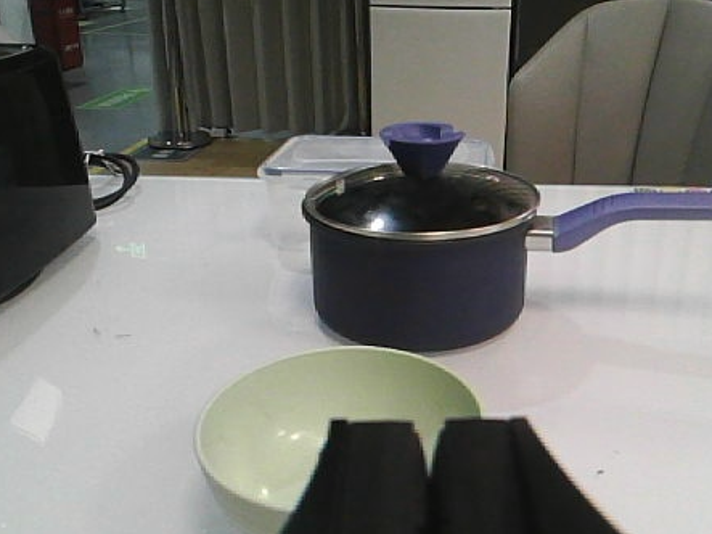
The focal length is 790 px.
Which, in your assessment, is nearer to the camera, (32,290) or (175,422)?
(175,422)

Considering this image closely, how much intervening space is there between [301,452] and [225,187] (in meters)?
0.534

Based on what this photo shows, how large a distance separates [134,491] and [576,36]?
1.359 m

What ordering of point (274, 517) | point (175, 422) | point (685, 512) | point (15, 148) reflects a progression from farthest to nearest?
point (15, 148) → point (175, 422) → point (685, 512) → point (274, 517)

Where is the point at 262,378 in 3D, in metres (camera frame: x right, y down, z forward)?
(-0.050, 0.060, 0.431)

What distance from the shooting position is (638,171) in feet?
5.084

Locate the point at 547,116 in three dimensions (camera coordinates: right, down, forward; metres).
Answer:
(0.380, -0.299, 1.553)

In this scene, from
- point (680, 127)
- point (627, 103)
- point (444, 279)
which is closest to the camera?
point (444, 279)

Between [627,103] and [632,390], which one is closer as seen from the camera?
[632,390]

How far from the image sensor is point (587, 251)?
723 millimetres

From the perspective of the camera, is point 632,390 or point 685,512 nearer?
point 685,512

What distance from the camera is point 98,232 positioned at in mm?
799

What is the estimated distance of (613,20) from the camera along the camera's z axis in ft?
4.978

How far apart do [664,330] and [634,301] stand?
0.163 feet

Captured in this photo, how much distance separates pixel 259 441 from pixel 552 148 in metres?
1.274

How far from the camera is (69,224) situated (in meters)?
0.720

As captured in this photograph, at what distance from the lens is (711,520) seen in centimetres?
38.8

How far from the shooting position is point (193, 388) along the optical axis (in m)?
0.520

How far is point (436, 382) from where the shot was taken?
42.4cm

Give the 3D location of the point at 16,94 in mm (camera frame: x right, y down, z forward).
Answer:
(-262, -134, 640)

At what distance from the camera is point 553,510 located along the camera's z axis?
88 mm

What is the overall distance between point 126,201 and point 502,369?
1.683ft

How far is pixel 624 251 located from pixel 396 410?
1.233 ft
